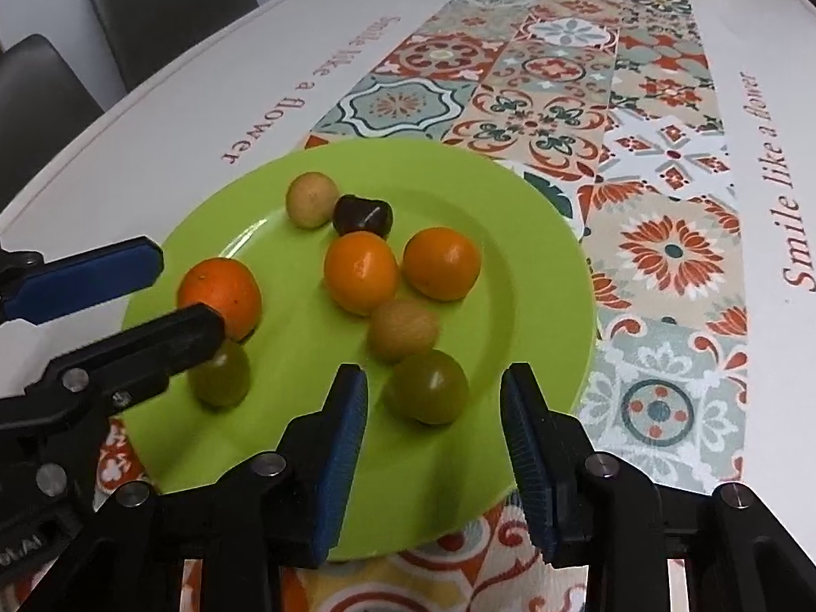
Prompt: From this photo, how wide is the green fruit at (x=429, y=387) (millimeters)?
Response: 28 mm

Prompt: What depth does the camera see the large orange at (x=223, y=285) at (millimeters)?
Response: 183 mm

